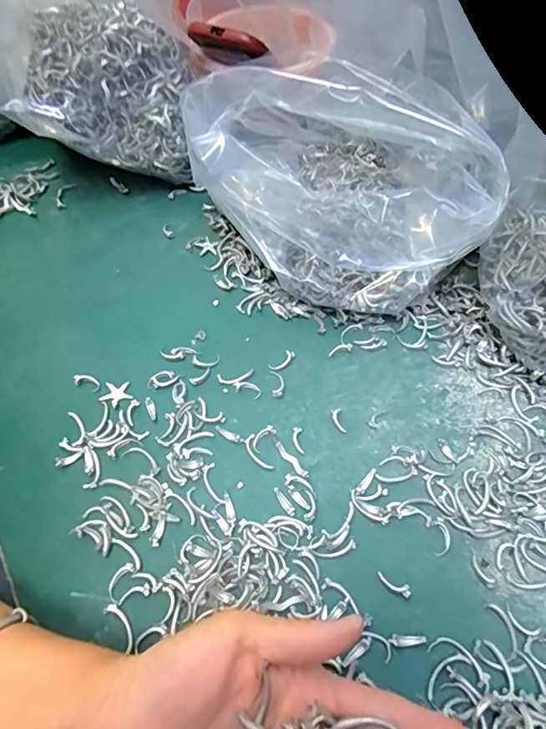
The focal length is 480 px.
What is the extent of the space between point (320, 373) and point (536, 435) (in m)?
0.164

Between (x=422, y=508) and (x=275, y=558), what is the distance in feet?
0.339

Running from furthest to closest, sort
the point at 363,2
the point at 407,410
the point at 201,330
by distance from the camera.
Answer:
1. the point at 363,2
2. the point at 201,330
3. the point at 407,410

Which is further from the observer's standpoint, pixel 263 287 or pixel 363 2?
pixel 363 2

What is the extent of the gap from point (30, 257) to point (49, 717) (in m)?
0.389

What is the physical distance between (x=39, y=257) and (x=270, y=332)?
0.787ft

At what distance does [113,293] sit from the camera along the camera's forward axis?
43.7 centimetres

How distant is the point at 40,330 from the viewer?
413 mm

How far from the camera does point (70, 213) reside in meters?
0.497

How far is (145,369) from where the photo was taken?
15.35 inches

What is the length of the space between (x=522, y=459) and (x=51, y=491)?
0.330 metres

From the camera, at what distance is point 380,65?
0.525 meters

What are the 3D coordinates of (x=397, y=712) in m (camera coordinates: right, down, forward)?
(0.049, 0.136, 0.189)

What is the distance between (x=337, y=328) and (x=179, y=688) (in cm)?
28.3

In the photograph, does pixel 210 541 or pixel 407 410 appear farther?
pixel 407 410

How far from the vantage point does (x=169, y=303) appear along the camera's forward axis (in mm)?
431

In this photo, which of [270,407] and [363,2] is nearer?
[270,407]

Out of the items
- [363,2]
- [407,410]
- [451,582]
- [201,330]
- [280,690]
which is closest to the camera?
[280,690]

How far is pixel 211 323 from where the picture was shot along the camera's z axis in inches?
16.36

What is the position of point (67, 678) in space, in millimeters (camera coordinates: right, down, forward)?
(-88, 134, 206)

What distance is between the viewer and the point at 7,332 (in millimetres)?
409

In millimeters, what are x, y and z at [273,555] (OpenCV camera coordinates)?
(0, 120, 305)

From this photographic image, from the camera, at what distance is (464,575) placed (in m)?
0.301
